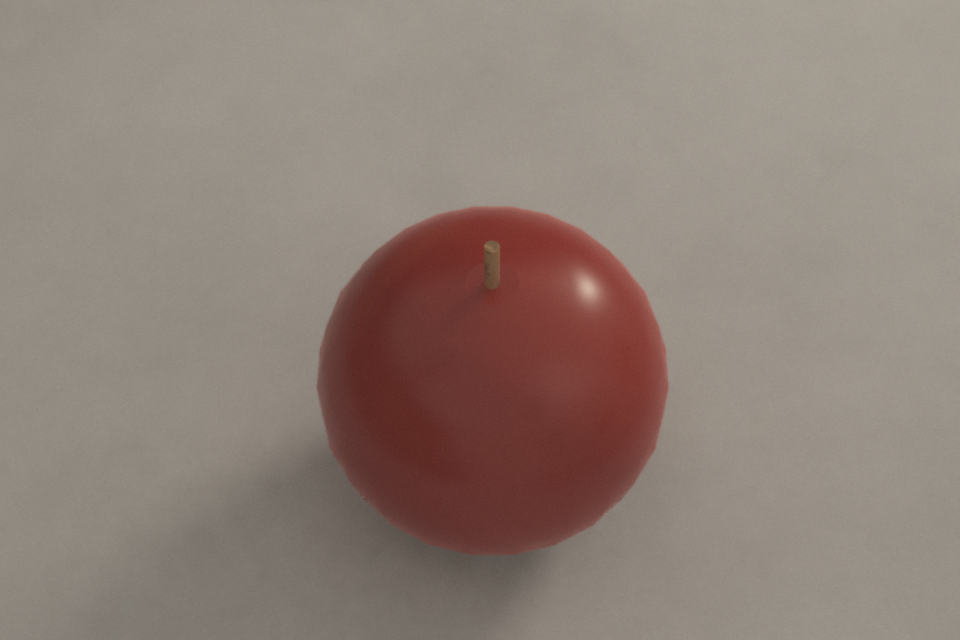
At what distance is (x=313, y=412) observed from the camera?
0.31 metres

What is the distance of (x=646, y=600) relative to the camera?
0.28 meters

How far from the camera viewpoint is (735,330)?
0.32 meters

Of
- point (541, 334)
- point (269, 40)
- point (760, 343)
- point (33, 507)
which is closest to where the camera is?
point (541, 334)

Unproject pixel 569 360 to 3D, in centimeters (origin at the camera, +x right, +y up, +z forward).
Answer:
(1.5, -0.7, 24.8)

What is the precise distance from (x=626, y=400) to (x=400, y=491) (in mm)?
42

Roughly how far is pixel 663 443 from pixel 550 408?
0.207ft

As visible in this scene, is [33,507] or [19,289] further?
[19,289]

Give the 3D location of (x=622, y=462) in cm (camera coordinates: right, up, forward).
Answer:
(2.5, -2.5, 25.8)

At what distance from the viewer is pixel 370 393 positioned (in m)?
0.25

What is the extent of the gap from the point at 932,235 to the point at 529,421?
133 mm

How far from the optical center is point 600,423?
0.822 feet

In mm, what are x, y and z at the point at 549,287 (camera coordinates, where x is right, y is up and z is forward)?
(12, 6, 253)

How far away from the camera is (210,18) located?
0.38m

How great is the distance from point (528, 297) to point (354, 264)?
8.8 cm

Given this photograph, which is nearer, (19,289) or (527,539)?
(527,539)

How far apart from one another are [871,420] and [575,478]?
0.08 metres

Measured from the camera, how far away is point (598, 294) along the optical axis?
10.07 inches

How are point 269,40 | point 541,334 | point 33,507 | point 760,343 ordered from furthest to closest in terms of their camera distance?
point 269,40, point 760,343, point 33,507, point 541,334

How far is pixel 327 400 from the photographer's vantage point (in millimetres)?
264

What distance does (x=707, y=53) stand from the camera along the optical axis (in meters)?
0.37

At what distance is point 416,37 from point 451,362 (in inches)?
5.82
